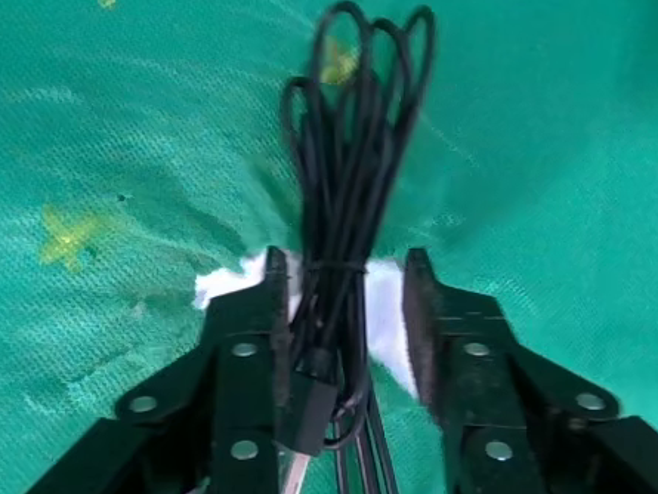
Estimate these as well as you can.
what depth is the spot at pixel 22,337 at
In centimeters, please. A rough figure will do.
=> It's roughly 15 cm from the lens.
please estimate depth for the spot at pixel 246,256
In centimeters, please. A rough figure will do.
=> 17 cm.
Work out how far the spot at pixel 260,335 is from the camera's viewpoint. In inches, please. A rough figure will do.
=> Somewhere near 4 in.
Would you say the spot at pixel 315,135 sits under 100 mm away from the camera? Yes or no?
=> No.
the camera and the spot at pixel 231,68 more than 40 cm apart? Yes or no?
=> No.
